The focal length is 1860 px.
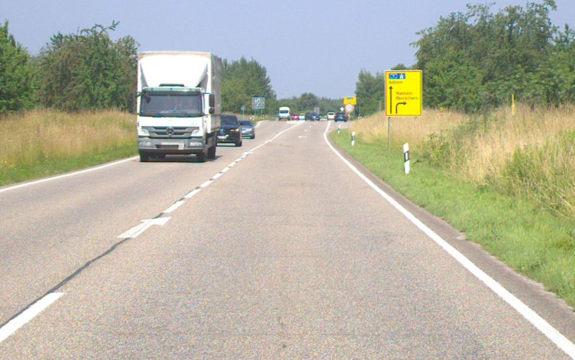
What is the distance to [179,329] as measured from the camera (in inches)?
528

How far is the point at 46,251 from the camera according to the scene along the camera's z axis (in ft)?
67.6

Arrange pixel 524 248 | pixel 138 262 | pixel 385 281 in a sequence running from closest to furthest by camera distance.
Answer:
pixel 385 281, pixel 138 262, pixel 524 248

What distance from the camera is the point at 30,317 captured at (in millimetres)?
13957

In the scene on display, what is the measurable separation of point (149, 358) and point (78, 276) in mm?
5839

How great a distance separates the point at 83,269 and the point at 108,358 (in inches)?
251

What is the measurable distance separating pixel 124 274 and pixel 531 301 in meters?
4.12

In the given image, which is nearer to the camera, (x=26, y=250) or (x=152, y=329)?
(x=152, y=329)

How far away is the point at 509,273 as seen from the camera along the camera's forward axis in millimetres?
18276

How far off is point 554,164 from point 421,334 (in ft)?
63.7

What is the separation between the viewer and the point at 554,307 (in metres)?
15.1

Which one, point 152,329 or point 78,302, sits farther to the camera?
point 78,302

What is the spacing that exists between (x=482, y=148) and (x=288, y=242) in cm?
2789

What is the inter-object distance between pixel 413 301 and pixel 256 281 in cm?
209

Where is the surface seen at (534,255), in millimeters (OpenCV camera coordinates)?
(2581, 782, 19349)

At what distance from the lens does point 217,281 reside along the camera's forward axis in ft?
56.3

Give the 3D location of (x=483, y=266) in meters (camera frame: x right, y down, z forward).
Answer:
(1.99, 0.87, 18.82)

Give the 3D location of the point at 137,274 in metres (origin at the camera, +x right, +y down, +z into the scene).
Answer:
(-1.42, 0.89, 17.59)

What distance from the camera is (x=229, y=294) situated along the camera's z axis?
15935 millimetres

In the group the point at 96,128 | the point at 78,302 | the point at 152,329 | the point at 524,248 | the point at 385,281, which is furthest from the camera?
the point at 96,128

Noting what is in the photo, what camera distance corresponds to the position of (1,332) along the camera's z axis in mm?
13072

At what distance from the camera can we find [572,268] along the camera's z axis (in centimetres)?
1752

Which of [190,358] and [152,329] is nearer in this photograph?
[190,358]
